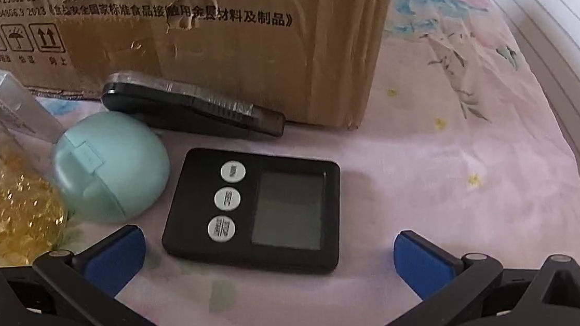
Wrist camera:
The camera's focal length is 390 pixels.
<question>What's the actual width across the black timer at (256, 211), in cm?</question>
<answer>Around 6.8 cm</answer>
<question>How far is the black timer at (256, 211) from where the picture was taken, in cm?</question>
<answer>Around 15.2 cm</answer>
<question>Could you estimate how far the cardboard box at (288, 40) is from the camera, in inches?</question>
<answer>Around 5.9 in</answer>
